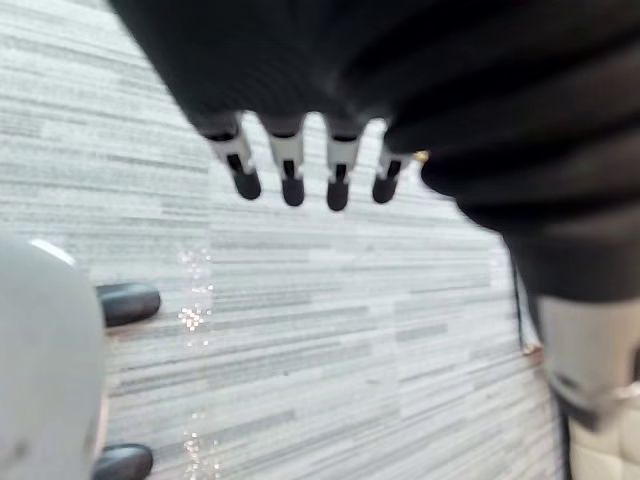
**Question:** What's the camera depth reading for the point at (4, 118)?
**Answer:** ~44 cm.

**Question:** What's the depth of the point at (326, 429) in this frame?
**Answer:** ~67 cm.

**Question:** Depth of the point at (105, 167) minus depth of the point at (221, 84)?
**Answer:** ~35 cm.

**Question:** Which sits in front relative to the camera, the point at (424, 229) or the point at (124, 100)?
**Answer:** The point at (124, 100).

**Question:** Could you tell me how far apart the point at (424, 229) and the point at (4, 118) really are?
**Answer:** ~90 cm.

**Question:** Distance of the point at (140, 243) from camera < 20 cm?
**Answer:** No.

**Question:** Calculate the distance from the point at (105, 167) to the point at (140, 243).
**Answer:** ~14 cm.

